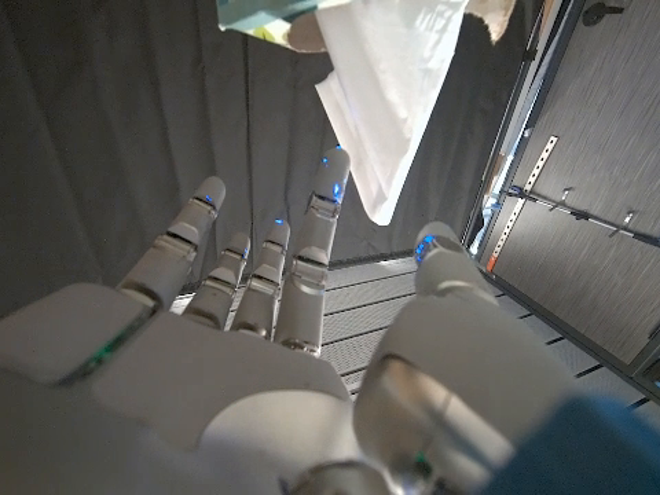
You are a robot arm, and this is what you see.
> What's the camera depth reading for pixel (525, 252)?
2077 mm or so.
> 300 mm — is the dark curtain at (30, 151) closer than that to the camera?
no
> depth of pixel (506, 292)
Around 2190 mm.
